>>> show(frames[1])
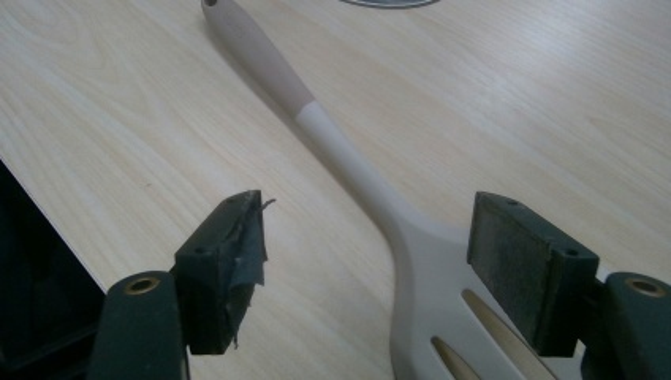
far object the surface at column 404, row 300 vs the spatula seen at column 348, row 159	the spatula seen at column 348, row 159
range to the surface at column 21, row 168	16cm
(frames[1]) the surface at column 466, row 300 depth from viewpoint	15cm
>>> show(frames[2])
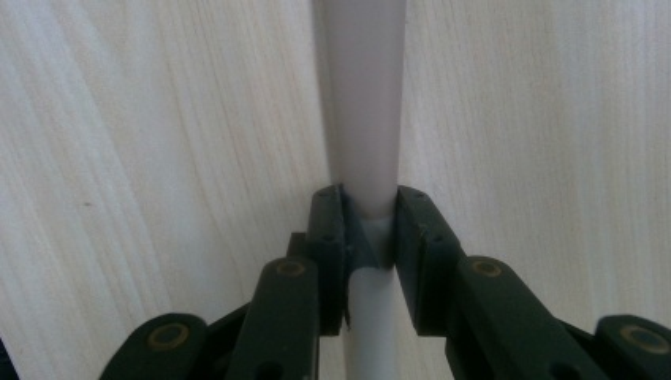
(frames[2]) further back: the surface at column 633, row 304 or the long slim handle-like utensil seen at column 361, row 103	the surface at column 633, row 304
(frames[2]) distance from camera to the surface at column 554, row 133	12cm
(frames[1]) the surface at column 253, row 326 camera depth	13cm
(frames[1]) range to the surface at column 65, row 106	18cm
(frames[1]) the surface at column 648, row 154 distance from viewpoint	21cm
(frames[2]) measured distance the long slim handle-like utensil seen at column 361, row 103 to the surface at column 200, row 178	6cm
